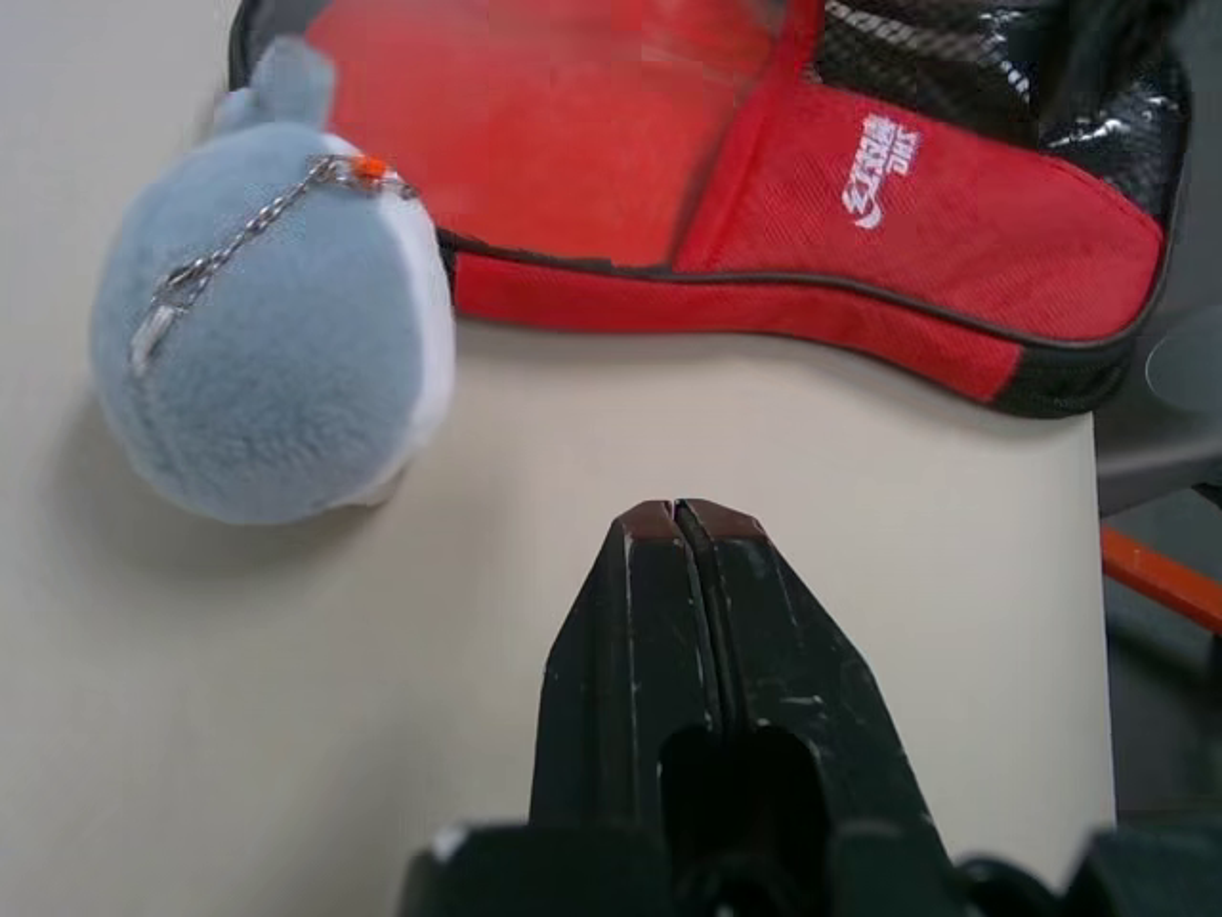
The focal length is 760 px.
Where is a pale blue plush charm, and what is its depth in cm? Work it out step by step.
Location: (273, 342)
Edges: (147, 478), (401, 185)
Size in the image = sqrt((401 - 147)**2 + (478 - 185)**2) = 388 px
Actual size ~ 7.0 cm
Depth = focal length * actual size / size in the image = 760 * 7.0 / 388 = 13.7 cm
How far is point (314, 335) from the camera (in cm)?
12.8
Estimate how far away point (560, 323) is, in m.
0.20
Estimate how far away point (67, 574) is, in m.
0.16
